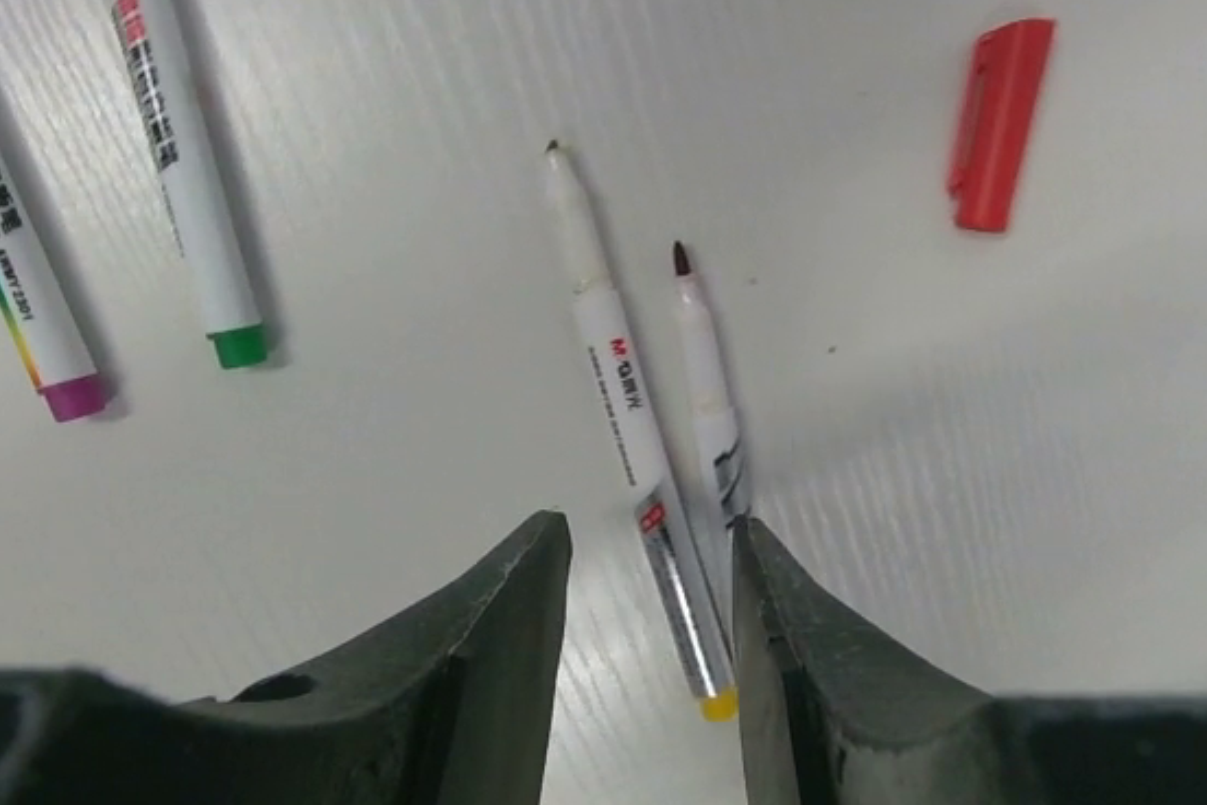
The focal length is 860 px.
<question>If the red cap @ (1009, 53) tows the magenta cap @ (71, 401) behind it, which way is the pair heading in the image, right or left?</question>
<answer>Right.</answer>
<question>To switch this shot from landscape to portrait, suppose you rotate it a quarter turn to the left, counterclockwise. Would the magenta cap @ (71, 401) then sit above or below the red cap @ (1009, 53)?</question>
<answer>Below.</answer>
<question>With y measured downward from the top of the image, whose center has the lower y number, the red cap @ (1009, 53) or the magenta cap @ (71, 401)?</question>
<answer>The red cap.</answer>
